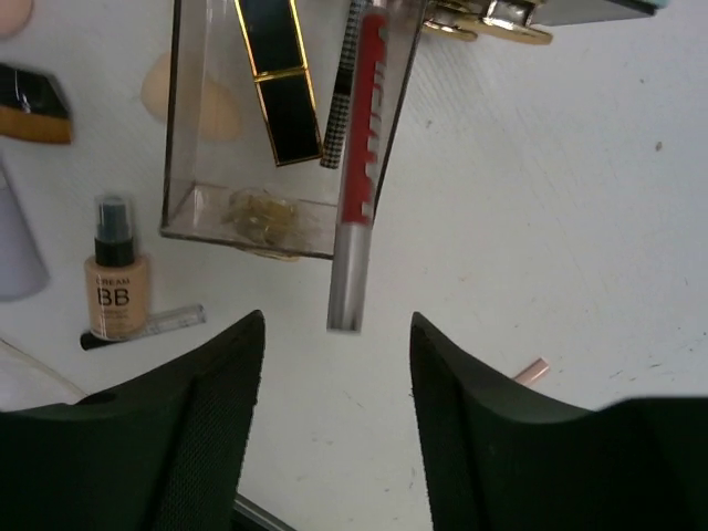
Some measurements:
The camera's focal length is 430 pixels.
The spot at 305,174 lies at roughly 30.0 centimeters from the camera.
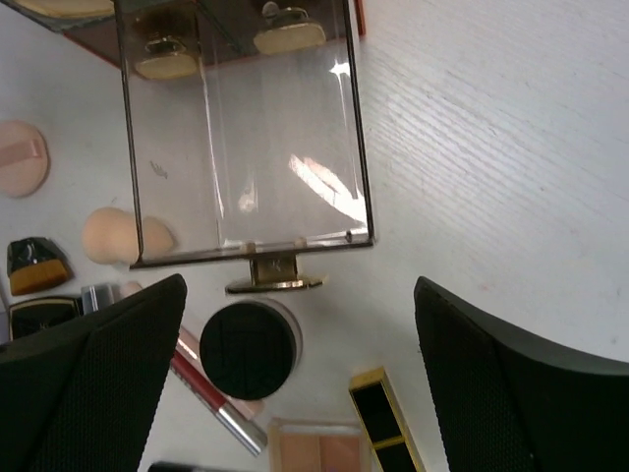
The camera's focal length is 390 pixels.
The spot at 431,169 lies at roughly 24.1 centimeters from the camera.
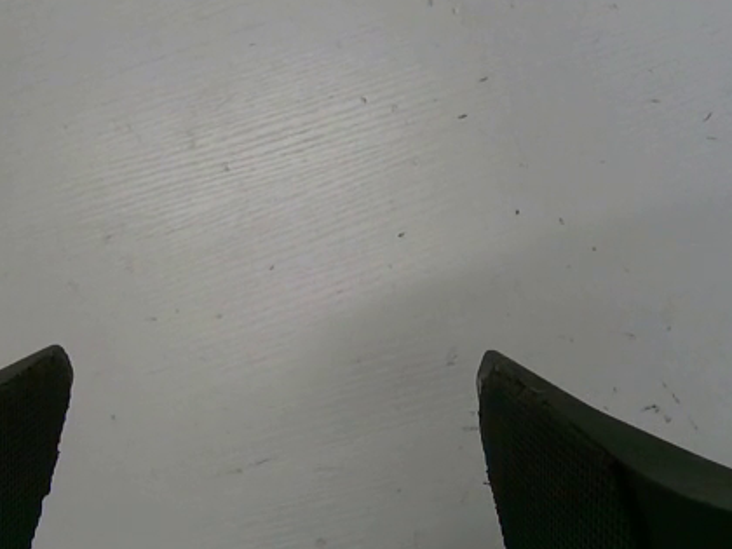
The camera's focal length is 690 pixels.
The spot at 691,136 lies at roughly 35.7 centimeters from the camera.
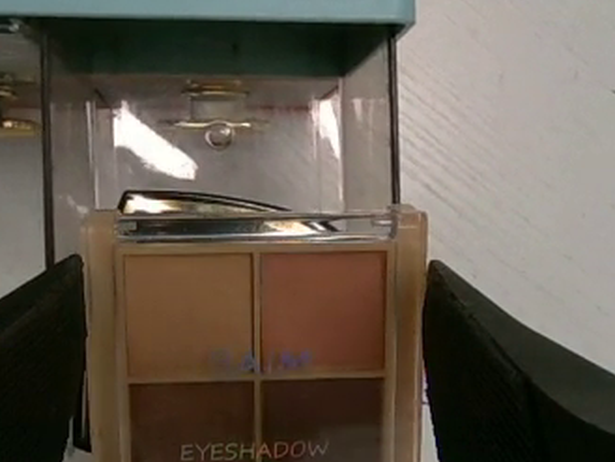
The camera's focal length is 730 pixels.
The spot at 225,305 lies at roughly 14.3 centimeters from the camera.
